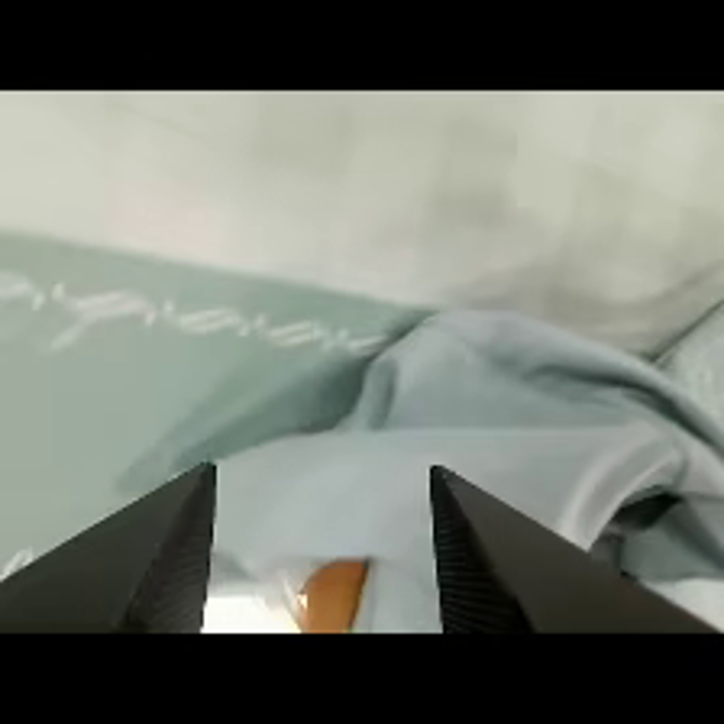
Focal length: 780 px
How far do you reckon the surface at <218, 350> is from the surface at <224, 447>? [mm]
36 millimetres
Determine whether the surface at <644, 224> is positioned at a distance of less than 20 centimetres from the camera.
no
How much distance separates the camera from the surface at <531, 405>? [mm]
352 millimetres
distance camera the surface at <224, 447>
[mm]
278 millimetres
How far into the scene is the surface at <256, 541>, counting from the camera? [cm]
29.6 centimetres
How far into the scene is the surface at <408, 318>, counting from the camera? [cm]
30.7 centimetres
